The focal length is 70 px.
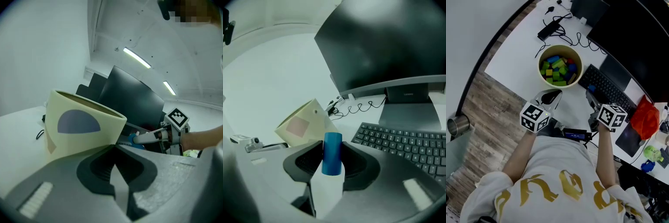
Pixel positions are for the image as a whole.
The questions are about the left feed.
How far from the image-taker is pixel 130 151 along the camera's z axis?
7.6cm

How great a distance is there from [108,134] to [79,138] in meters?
0.038

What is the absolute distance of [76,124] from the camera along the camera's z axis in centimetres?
6.9

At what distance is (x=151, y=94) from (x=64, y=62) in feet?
5.651

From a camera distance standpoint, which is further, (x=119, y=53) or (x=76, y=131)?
(x=119, y=53)

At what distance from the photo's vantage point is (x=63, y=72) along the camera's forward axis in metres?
1.205

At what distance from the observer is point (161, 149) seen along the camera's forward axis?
16.1 cm

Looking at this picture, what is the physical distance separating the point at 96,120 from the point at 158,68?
3604 mm

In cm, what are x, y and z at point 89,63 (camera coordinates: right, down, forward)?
(-102.2, -220.3, 257.3)

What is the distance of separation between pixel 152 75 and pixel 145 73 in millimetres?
392

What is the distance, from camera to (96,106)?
231 mm

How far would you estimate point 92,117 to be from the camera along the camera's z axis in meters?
0.072

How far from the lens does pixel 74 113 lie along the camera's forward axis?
0.066 meters

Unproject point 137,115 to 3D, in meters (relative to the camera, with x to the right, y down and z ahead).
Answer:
(0.177, 0.031, 0.431)

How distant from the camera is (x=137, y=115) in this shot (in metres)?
0.432

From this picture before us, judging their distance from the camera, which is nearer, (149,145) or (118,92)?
(149,145)

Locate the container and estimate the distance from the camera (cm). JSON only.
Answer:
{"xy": [77, 131], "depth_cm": 7.0}

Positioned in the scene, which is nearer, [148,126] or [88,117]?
[88,117]
